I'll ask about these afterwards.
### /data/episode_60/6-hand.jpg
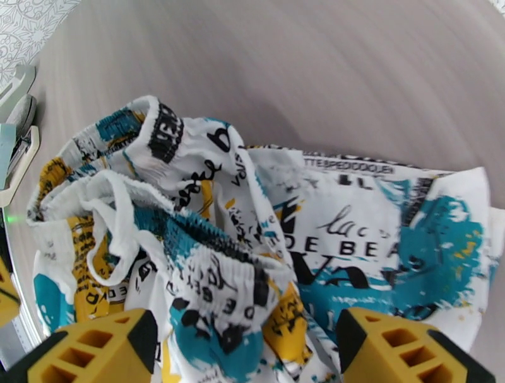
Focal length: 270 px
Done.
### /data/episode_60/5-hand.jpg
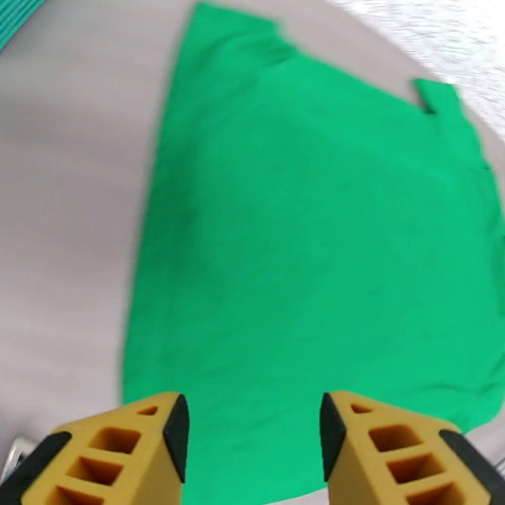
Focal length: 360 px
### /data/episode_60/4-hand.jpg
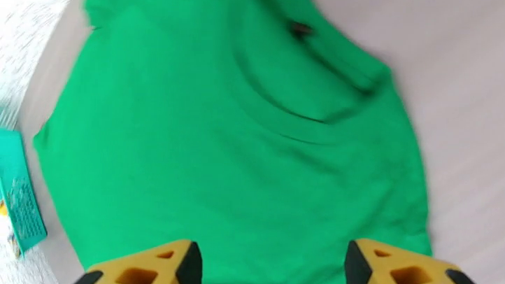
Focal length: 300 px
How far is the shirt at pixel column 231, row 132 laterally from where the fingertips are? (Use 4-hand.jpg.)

44mm to the left

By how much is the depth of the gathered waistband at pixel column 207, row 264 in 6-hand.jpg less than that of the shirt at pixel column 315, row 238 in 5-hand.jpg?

198mm

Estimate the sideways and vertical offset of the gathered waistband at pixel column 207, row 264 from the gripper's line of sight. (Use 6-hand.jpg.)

20mm to the left / 12mm up

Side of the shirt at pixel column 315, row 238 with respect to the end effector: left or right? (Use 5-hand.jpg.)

right

